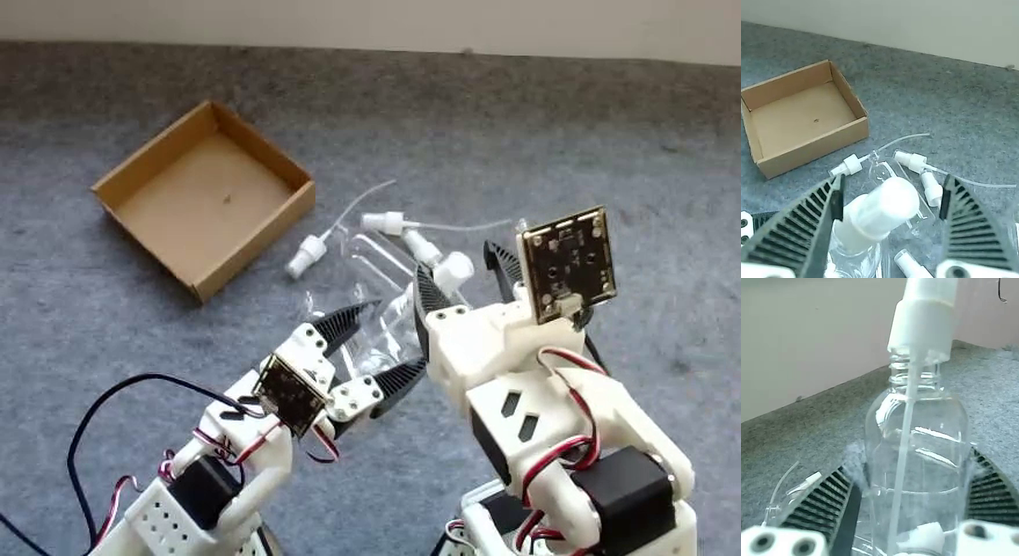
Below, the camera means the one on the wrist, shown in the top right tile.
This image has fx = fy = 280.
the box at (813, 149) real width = 16.0 cm.
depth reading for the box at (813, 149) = 37.3 cm.
